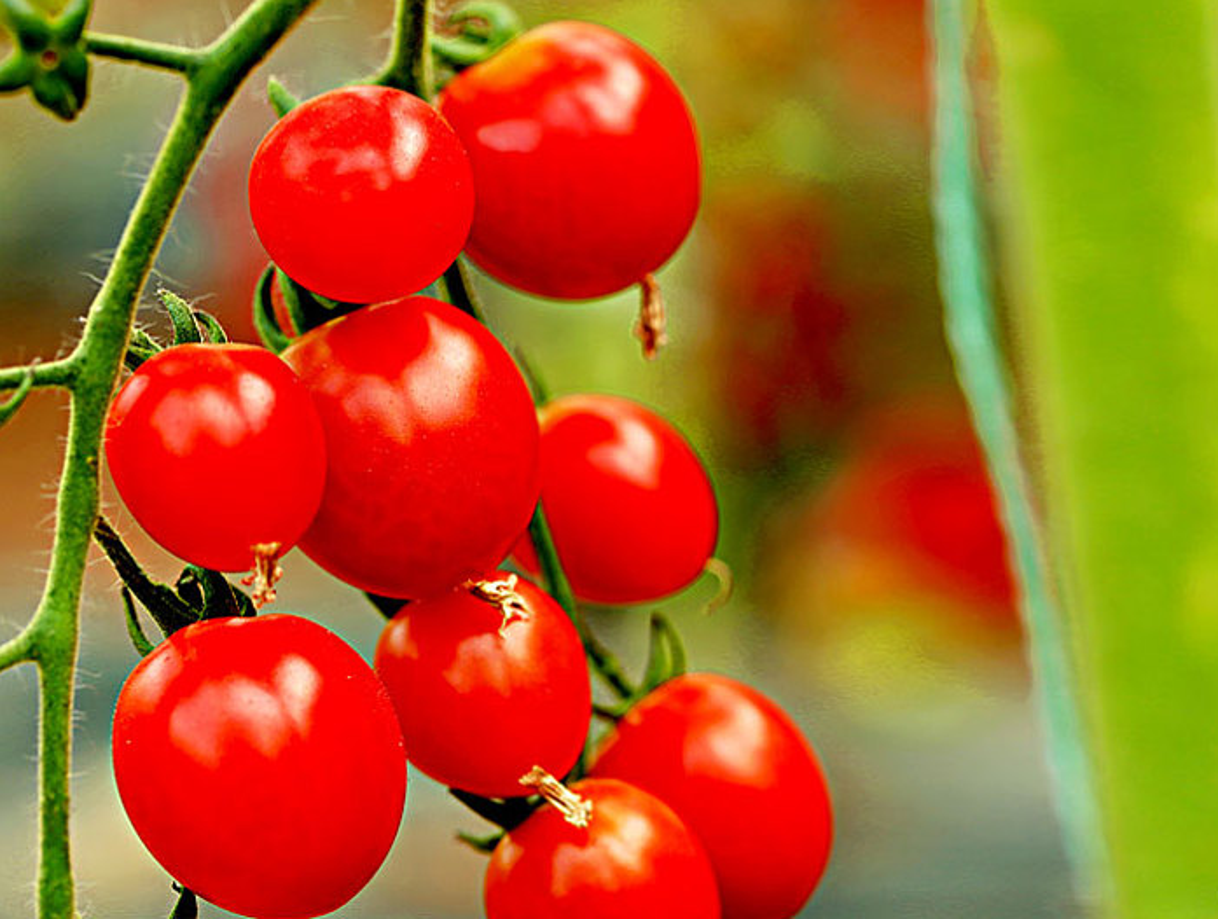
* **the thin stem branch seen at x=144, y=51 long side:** 0.5 inches
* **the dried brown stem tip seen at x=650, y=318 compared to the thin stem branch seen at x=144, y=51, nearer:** the thin stem branch
